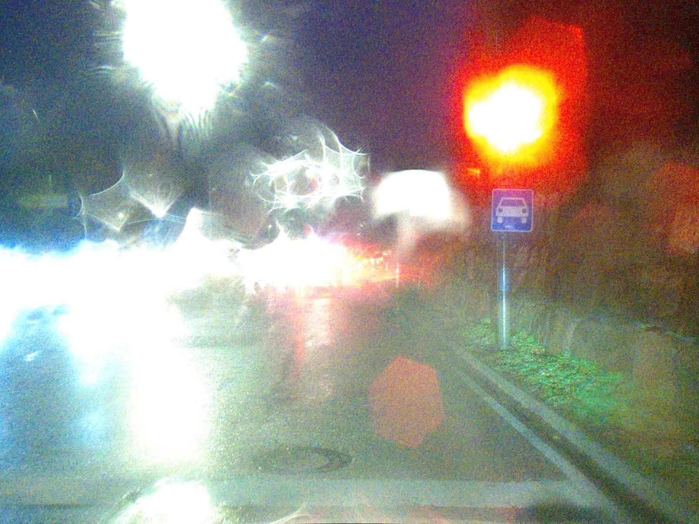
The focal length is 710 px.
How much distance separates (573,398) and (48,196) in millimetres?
16531

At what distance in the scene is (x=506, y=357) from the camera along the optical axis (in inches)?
395

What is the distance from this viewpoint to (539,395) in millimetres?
7556

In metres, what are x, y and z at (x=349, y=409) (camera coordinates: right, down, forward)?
(0.00, 1.47, 7.36)

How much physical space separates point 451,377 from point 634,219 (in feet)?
12.8

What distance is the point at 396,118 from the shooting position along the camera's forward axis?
2479 cm

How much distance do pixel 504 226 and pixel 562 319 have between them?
1534mm

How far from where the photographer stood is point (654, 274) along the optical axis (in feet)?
22.6

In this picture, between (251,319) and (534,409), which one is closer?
(534,409)

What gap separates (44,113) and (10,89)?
39.0 inches

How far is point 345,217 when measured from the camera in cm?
7141

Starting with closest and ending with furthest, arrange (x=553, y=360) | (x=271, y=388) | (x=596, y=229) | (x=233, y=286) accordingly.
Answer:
(x=271, y=388), (x=553, y=360), (x=596, y=229), (x=233, y=286)

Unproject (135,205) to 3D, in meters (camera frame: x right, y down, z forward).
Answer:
(-6.10, -1.55, 20.07)

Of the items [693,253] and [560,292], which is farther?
[560,292]

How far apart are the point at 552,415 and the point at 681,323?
143 cm

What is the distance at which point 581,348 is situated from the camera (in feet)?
28.4

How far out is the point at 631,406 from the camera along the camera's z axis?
6229 millimetres

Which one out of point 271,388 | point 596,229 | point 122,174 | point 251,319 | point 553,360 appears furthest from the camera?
point 122,174

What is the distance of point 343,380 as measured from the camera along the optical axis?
8725 mm

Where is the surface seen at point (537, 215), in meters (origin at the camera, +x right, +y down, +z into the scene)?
(2.77, -0.65, 10.42)

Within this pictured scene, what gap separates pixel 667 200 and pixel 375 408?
11.6ft

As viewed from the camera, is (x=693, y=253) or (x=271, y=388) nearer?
(x=693, y=253)

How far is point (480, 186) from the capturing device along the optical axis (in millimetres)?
10493
